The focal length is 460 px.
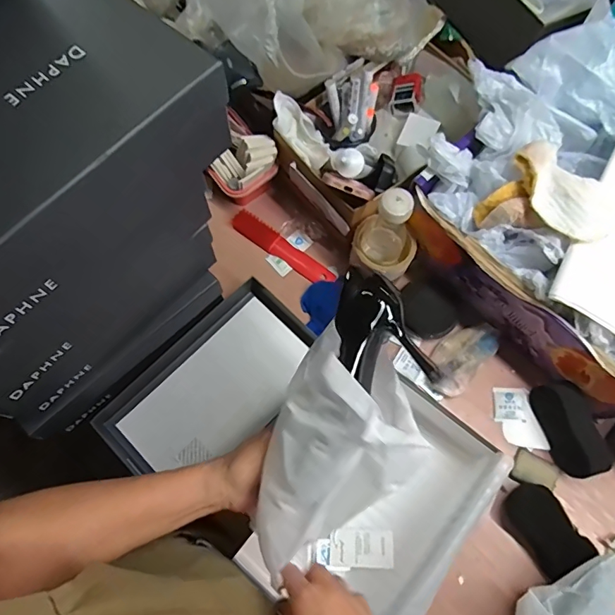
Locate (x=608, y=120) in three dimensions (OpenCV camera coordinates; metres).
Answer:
(0.391, -0.242, 0.609)

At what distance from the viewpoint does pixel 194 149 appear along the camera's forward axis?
1.319ft

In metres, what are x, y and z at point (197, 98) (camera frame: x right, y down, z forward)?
(-0.088, -0.167, 0.371)

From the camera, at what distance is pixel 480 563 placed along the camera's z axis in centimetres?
57.2

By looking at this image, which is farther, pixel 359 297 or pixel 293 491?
pixel 359 297

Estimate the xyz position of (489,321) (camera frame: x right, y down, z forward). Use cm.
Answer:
(26.1, 2.1, 66.0)

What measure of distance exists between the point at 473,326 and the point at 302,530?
1.389ft

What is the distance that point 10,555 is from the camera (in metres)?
0.328

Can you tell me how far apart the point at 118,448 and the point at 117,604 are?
379mm

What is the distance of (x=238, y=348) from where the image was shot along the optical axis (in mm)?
702

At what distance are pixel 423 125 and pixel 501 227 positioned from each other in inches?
9.05

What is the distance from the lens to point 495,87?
0.612 metres

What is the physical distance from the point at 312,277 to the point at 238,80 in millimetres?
302

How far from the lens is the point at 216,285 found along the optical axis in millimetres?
625

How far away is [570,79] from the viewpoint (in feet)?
1.992

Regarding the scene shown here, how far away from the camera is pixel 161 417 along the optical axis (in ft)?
2.178

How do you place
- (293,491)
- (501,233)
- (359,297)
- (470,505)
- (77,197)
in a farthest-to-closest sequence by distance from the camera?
(501,233), (470,505), (359,297), (293,491), (77,197)

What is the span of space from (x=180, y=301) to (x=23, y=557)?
33.7cm

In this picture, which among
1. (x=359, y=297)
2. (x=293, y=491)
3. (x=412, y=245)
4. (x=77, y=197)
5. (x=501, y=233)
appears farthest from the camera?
(x=412, y=245)

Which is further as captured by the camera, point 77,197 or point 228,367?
point 228,367

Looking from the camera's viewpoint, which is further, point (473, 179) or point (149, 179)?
point (473, 179)

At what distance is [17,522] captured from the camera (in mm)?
343

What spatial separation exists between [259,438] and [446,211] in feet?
1.220
